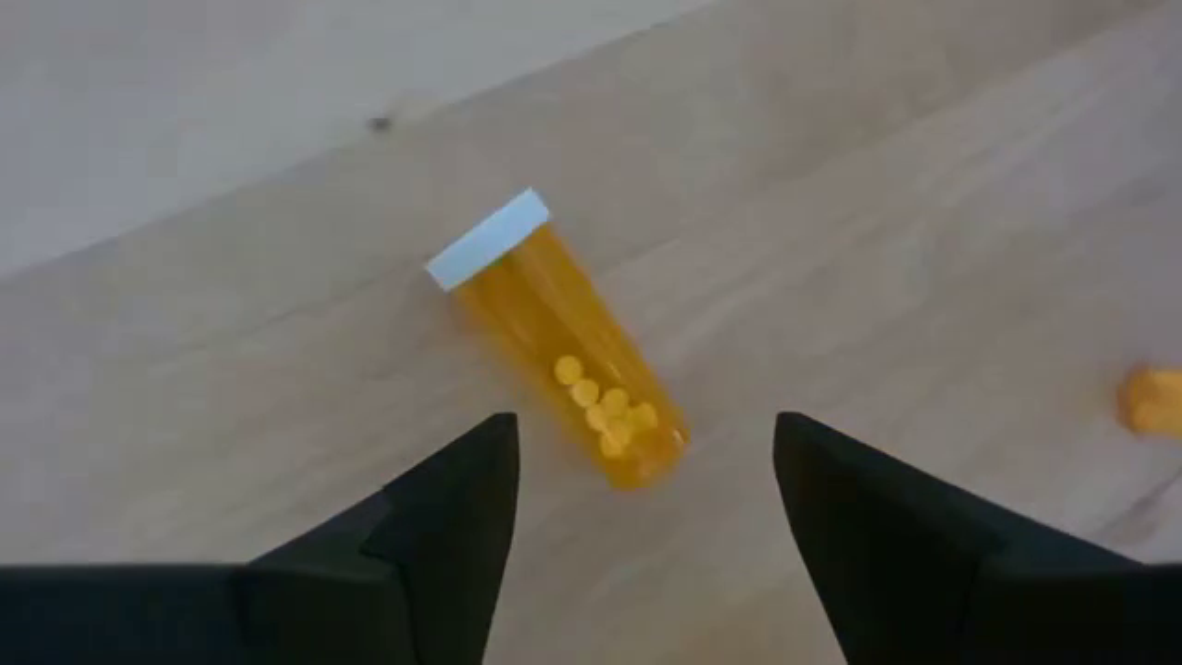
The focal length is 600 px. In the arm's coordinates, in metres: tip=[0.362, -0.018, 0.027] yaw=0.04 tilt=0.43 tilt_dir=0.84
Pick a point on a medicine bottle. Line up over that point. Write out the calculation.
Medicine bottle: pixel (553, 351)
Where the gripper would land: (607, 419)
Offset right in the image ≈ -0.012 m
Offset up in the image ≈ 0.016 m
Image right, in the arm's axes = (cos(yaw), sin(yaw)) = (cos(0.04), sin(0.04)) = (0.999, 0.040)
Image up, in the arm's axes = (-sin(yaw), cos(yaw)) = (-0.040, 0.999)
Move = offset right × image right + offset up × image up = -0.012 × (0.999, 0.040) + 0.016 × (-0.040, 0.999) = (-0.013, 0.016) m
New position = tip + move = (0.362, -0.018) + (-0.013, 0.016) = (0.349, -0.002) m
Distance to move = √((-0.013)² + 0.016²) = 0.021 m
Lined up to begin with (within 0.02 m)? 0.021 ≥ 0.02, so no
